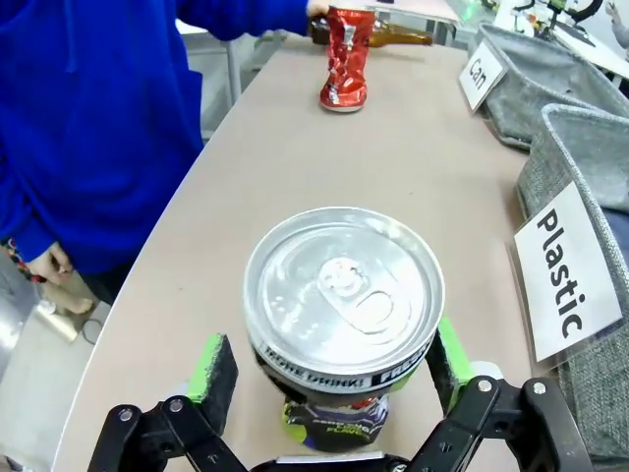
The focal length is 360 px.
Need to know if the spot at pixel (x=442, y=19) is further from the camera than the red dented can at (x=343, y=65). Return a boolean.
True
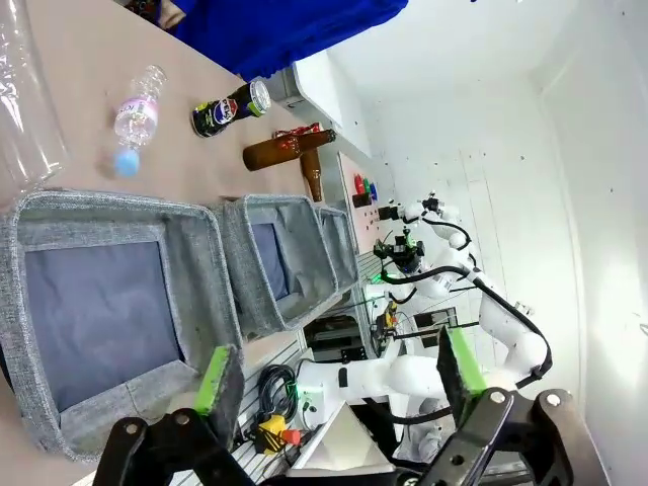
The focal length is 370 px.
Need to know if the black can at (x=231, y=109) is further from the camera than the spot at pixel (x=473, y=201). Return a boolean.
False
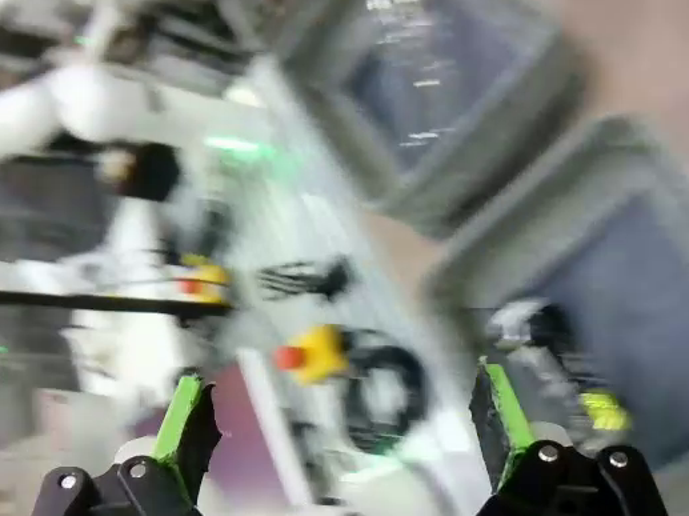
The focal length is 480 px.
Need to know if the spot at pixel (x=512, y=494) is further from the camera than the basket at (x=648, y=262). Return a boolean.
False
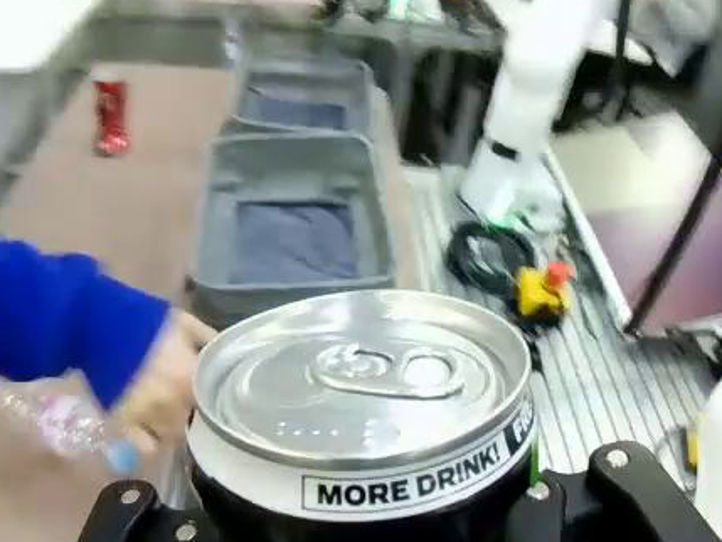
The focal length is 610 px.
Need to know if the spot at pixel (x=453, y=71) is further from the camera than the slim black drink can at (x=362, y=377). Return a boolean.
True
